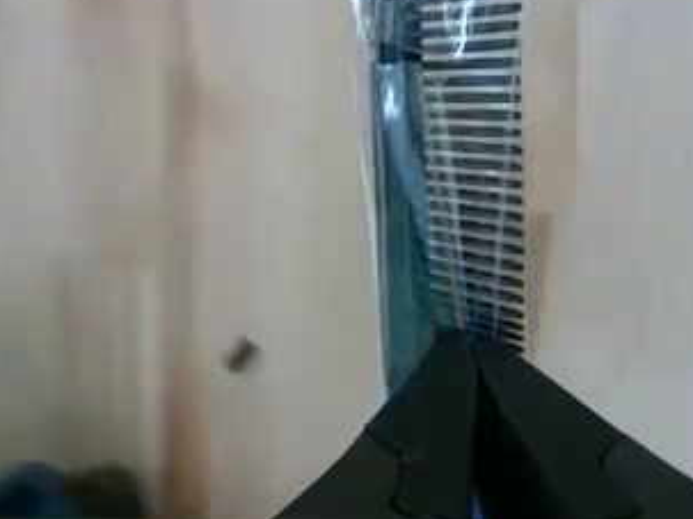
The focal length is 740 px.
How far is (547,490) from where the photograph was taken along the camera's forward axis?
64mm

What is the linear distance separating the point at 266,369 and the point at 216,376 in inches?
0.70

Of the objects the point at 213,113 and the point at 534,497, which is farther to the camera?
the point at 213,113

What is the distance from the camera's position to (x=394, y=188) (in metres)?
0.110

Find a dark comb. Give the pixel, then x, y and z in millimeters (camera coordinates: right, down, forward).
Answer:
(453, 110), at (15, -21, 105)

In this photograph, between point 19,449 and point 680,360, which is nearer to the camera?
point 680,360

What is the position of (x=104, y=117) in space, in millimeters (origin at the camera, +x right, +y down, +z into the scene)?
(-82, -48, 258)

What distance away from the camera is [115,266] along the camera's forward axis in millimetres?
262

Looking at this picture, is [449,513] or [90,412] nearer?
[449,513]

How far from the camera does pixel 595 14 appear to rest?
0.764 feet

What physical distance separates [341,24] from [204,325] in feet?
0.369

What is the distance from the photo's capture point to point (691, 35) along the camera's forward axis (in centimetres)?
22.7

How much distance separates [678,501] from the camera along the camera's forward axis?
0.059m

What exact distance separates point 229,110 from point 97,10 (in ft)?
0.187

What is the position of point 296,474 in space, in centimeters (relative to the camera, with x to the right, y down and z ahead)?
(-1.7, 7.5, 26.0)

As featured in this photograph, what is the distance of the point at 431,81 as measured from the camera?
4.17 inches

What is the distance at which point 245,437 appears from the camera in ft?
0.856

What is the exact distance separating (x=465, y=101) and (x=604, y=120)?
0.489ft
